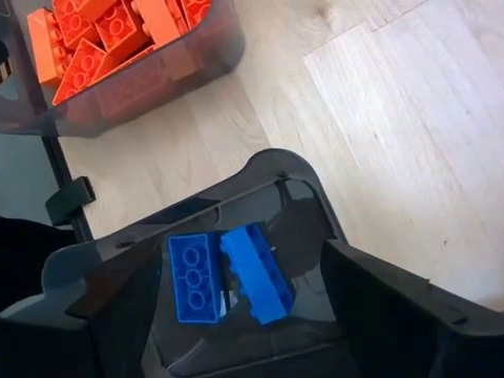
hey, quick one: which side does the orange block @ (51,56) need to scoot toward to be centred horizontally in the picture?
A) left
B) right

B

With the gripper held still, would the blue block @ (265,288) need to move right to line up with it?
A) Yes
B) No

B

With respect to the orange block @ (51,56), does the blue block @ (265,288) appear down or up in the frame?
A) up
B) down

B

